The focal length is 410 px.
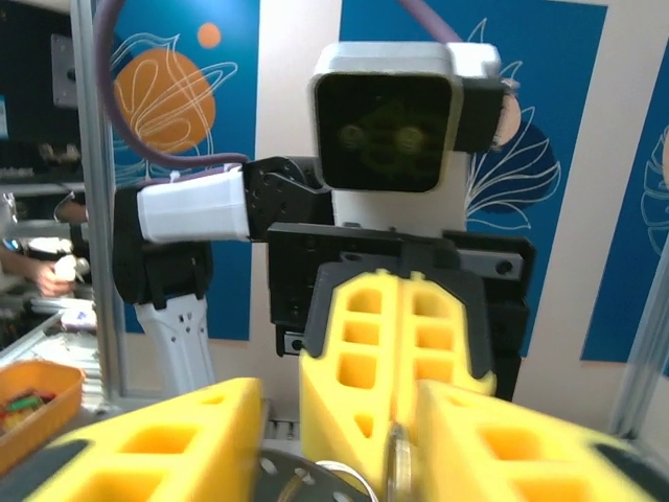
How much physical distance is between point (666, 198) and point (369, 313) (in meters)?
0.84

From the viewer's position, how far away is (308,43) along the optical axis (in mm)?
637

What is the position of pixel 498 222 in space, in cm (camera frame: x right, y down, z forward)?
(29.2, -5.1, 72.4)

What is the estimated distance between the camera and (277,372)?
79.0 centimetres

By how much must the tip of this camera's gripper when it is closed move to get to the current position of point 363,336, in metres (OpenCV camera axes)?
(0.007, -0.009, 0.023)

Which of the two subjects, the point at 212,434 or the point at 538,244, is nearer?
the point at 212,434

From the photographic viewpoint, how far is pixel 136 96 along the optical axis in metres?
0.65

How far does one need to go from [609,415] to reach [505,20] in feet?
2.61

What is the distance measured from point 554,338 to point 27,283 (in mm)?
1368

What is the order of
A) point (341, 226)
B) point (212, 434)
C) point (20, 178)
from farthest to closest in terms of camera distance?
point (20, 178) > point (341, 226) > point (212, 434)

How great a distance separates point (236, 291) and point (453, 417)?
0.70 metres

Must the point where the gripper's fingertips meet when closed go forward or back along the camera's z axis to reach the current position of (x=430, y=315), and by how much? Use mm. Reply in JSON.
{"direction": "forward", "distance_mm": 32}

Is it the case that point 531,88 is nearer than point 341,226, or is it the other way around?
point 341,226

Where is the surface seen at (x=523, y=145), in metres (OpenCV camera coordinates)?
(0.321, -0.177, 0.688)

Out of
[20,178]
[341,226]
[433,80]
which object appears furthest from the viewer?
[20,178]

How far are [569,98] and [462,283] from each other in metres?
0.69

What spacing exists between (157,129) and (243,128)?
14.0 cm

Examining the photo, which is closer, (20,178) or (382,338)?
(382,338)

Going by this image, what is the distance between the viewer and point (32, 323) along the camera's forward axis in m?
1.09

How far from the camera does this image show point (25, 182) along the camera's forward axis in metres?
0.73

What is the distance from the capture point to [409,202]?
0.15 meters

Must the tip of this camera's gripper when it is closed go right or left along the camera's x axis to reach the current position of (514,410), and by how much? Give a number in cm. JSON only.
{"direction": "right", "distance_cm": 3.2}

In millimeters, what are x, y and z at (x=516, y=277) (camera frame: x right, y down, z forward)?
(71, 10, 157)

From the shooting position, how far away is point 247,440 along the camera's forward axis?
82mm

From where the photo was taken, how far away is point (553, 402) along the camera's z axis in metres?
0.83

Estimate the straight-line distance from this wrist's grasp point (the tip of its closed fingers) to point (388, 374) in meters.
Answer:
0.02

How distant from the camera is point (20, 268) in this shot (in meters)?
1.12
